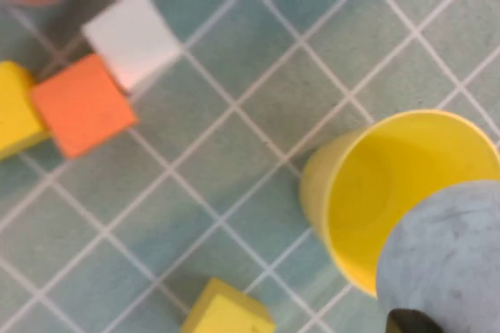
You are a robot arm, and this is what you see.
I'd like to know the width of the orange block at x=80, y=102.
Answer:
35 mm
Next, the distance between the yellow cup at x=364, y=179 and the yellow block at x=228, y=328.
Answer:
107 mm
